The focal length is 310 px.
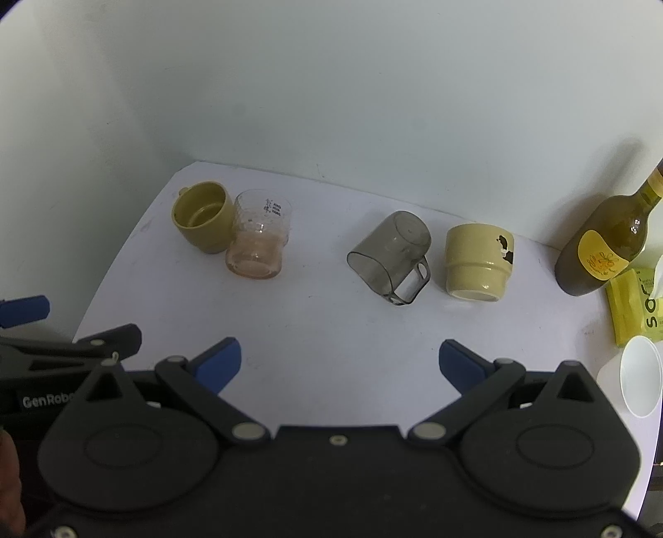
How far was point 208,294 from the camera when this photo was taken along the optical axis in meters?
0.388

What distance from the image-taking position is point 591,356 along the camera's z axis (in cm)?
30.9

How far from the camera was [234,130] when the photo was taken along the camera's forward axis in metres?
0.429

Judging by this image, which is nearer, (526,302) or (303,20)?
(303,20)

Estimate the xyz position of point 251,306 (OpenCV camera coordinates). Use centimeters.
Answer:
(-11.4, 5.3, 37.8)

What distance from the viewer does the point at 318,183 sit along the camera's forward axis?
473 millimetres

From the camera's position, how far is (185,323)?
369 millimetres

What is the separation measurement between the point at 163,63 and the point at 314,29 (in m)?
0.255

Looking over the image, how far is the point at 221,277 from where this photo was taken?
400 millimetres

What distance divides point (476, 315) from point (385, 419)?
0.170 meters

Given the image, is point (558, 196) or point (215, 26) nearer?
point (215, 26)

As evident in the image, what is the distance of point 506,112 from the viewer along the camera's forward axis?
0.263m

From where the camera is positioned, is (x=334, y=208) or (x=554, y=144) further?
(x=334, y=208)

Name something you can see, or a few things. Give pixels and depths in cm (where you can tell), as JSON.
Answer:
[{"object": "grey see-through cup", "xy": [392, 257]}, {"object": "white paper cup", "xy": [640, 381]}, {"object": "white table", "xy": [332, 327], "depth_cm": 36.1}, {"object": "yellow packet", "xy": [632, 306]}, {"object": "dark olive bottle", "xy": [601, 248], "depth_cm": 26.5}, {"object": "cream cup", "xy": [479, 261], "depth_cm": 30.5}]

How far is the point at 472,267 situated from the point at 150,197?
82.2cm

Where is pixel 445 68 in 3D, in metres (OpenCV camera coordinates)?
(0.106, -0.198, 0.250)

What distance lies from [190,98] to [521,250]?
0.557 metres

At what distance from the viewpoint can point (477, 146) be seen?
1.036 feet
